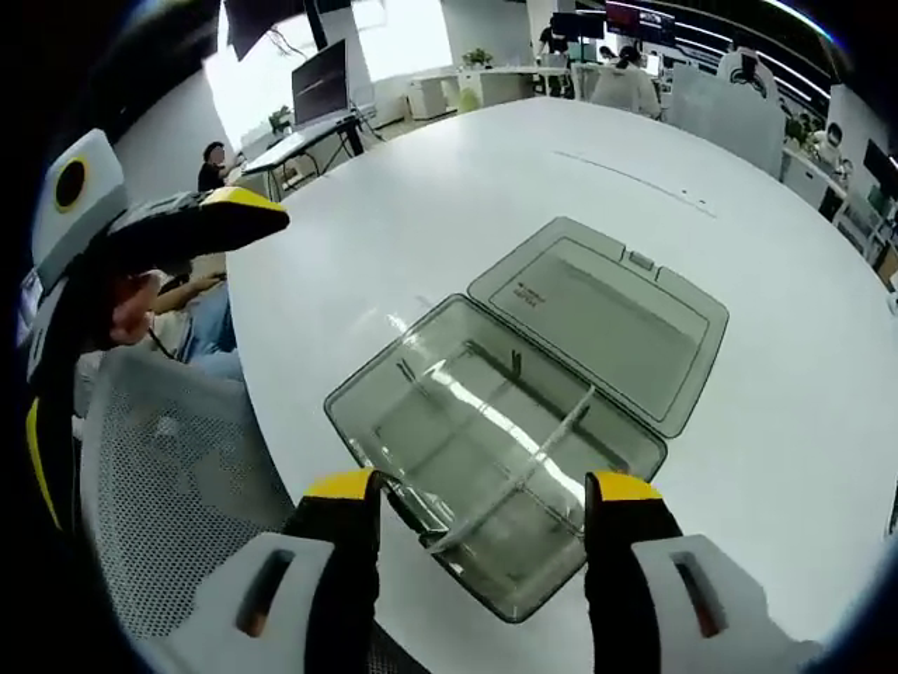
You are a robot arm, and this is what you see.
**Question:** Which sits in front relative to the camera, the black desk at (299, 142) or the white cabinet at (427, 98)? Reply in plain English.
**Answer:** Comparing how far the black desk at (299, 142) and the white cabinet at (427, 98) are from the camera, the nearer is the black desk.

